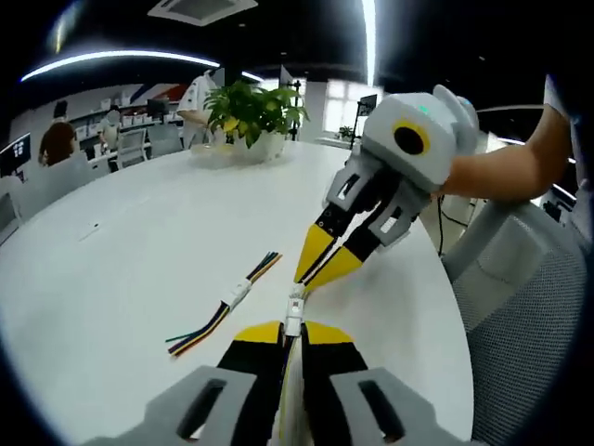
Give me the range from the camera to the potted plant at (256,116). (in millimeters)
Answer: That's 559 millimeters.
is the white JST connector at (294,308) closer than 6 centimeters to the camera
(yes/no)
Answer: no
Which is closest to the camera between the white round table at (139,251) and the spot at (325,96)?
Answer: The white round table at (139,251), by the look of it.
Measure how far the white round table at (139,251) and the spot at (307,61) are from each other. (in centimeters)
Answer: Approximately 526.4 centimeters.
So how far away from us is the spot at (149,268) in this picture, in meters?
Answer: Looks like 0.182 meters.
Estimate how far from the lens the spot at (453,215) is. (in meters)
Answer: 2.426 meters, roughly.
